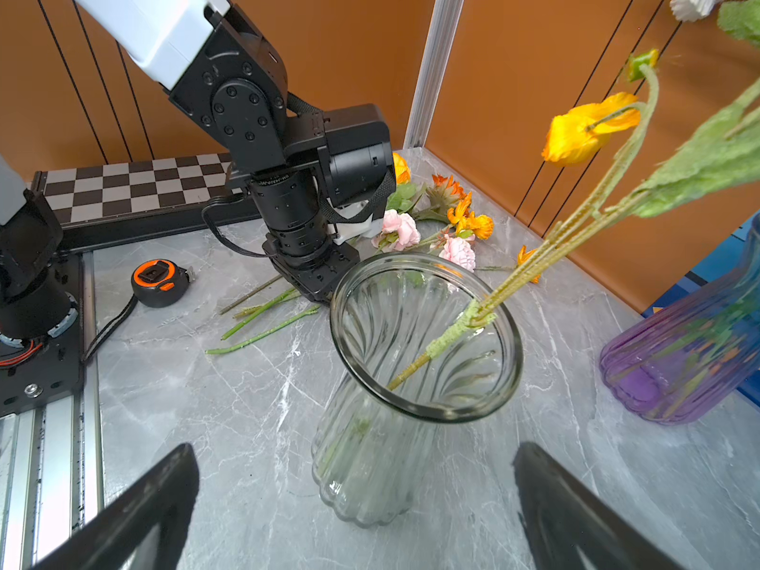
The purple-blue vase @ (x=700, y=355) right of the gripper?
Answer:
yes
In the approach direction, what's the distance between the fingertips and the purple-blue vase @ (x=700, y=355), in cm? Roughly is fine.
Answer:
20 centimeters
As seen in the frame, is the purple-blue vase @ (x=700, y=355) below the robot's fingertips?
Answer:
no
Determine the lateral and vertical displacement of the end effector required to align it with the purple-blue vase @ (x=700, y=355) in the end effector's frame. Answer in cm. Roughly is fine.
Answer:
36 centimeters to the right, 13 centimeters down
